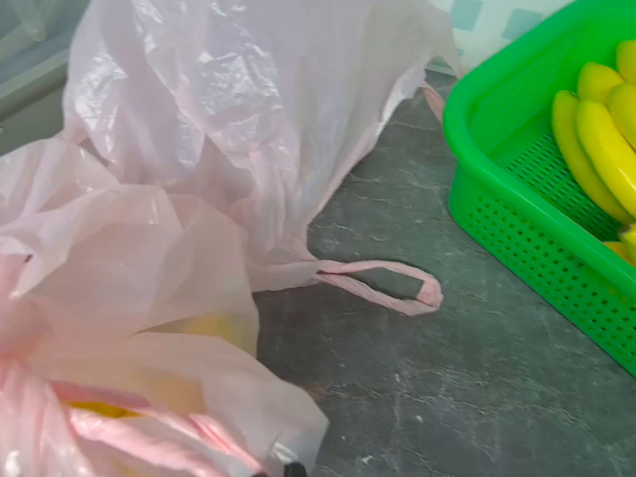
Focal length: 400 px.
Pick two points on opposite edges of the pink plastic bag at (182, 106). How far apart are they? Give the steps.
Actual size: about 21.9 cm
Opposite edges: (64, 98), (387, 121)
Size in pixels = sqrt((387 - 64)^2 + (121 - 98)^2) = 324 px
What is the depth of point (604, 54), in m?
0.37
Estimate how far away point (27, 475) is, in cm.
8.6
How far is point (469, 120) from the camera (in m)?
0.32
